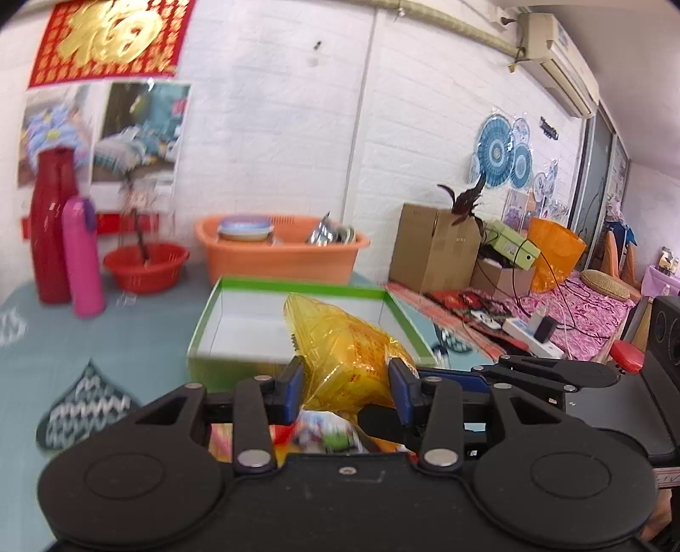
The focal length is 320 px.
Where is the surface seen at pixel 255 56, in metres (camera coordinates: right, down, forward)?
(-0.206, -0.521, 0.539)

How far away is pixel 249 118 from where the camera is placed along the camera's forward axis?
0.604 meters

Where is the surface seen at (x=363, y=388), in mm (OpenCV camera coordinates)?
(7, 43, 136)

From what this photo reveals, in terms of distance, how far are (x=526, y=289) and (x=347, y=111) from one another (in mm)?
898

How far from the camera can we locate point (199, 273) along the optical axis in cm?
63.0

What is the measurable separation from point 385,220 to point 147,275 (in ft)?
2.203

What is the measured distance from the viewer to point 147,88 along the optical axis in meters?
0.436

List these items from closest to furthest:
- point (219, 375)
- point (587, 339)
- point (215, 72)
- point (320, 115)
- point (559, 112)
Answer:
point (219, 375), point (215, 72), point (320, 115), point (587, 339), point (559, 112)

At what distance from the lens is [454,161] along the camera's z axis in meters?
0.978

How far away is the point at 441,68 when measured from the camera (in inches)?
31.10

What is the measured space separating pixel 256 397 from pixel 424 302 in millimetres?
814

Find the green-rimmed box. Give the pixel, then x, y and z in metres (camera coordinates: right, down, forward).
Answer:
[238,297], at (-0.173, 0.011, 0.479)

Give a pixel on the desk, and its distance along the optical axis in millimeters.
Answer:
(106, 340), 359 millimeters

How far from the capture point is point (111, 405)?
0.263m

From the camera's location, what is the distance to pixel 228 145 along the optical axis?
60.8cm

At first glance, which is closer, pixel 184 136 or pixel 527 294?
pixel 184 136

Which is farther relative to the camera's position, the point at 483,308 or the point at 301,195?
the point at 483,308

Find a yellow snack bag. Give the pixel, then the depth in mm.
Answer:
[349,361], 137 mm

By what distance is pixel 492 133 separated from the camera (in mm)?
1023

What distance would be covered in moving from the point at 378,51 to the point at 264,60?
317mm
